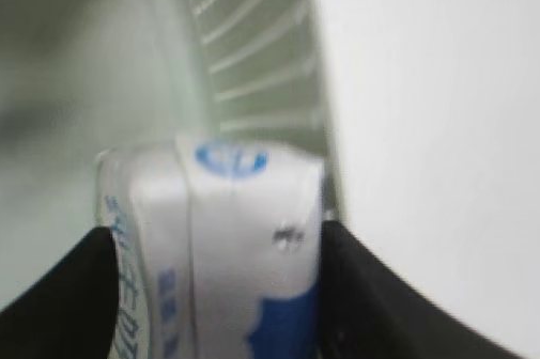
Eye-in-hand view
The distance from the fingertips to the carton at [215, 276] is 0.9 in.
